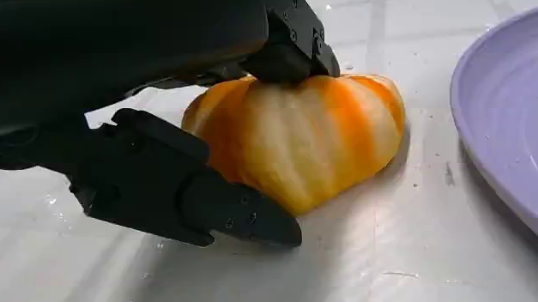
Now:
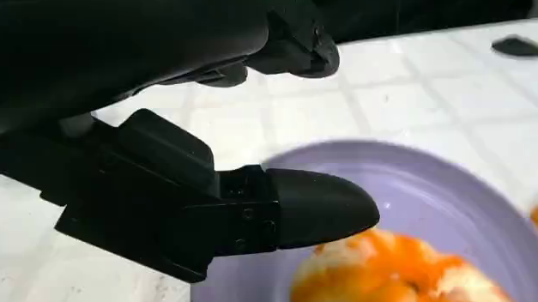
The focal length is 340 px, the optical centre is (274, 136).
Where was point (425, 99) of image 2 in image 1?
out of view
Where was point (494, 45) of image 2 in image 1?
out of view
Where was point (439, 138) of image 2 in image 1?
out of view
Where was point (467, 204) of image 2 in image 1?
out of view
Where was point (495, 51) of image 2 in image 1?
out of view
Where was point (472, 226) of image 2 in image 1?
out of view
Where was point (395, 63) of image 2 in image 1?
out of view
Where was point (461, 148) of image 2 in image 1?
out of view
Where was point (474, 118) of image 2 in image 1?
out of view
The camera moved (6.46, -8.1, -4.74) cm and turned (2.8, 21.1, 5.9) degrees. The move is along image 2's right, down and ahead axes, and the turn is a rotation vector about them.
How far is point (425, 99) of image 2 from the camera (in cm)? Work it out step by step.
Same point in image 1: out of view, so can't triangulate
Depth ≈ 34.9 cm
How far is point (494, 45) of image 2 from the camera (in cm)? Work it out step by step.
Same point in image 1: out of view, so can't triangulate
Depth ≈ 42.5 cm
